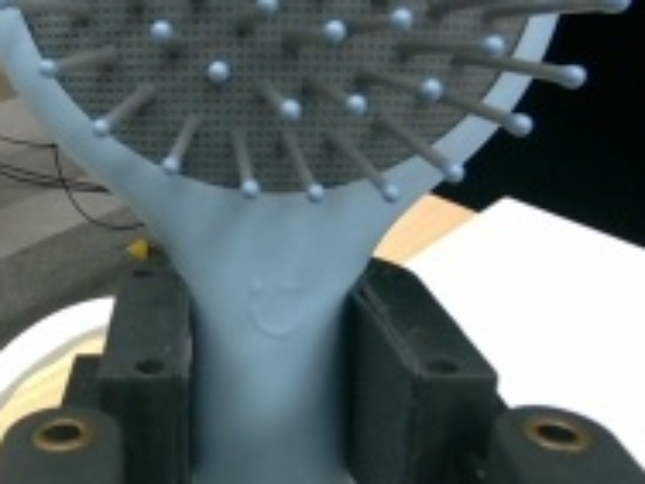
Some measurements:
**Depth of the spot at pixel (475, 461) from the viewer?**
8.0 cm

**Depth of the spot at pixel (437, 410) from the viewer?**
7.9 cm

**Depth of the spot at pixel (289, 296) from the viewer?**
9.1 cm

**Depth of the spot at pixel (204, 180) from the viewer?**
8.6 cm

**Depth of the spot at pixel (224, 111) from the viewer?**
8.4 cm

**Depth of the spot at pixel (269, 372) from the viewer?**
9.1 cm

